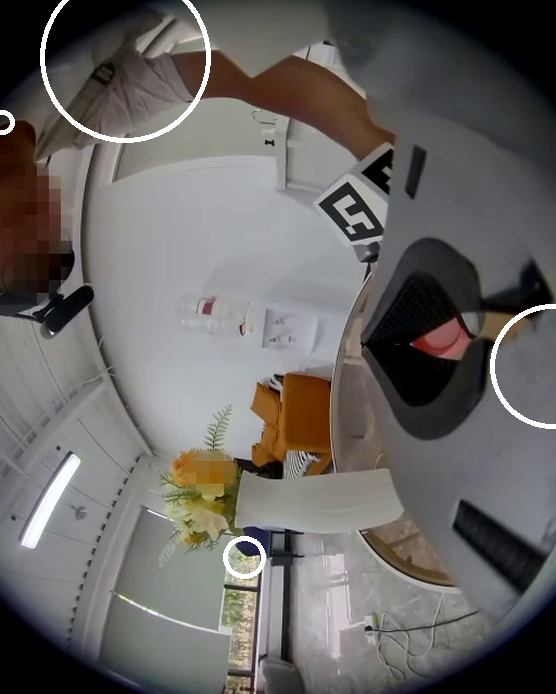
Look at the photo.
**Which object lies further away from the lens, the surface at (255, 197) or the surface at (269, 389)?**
The surface at (269, 389) is further.

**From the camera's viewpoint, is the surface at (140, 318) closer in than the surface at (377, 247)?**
No

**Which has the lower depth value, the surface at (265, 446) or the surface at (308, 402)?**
The surface at (308, 402), by the look of it.

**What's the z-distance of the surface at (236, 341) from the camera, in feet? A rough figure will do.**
Roughly 4ft from the viewpoint.

